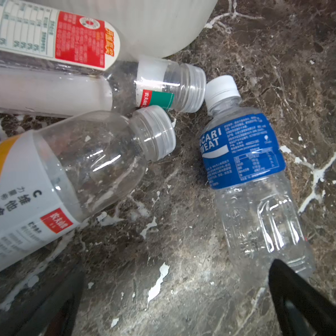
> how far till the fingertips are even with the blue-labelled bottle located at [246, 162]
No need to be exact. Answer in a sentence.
The approach-axis offset between the TCP and the blue-labelled bottle located at [246, 162] is 6cm.
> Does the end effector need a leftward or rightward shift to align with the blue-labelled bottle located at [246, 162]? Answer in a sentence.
To reach the blue-labelled bottle located at [246, 162], the hand has to go right.
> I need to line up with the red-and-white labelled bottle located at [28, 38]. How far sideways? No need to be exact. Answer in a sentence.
Measured sideways from the fingers, the position of the red-and-white labelled bottle located at [28, 38] is 8cm to the left.
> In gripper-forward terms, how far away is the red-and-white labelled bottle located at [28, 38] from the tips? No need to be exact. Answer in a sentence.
Counting only the direction the gripper points, the red-and-white labelled bottle located at [28, 38] is ahead of the jaw tips by 7cm.
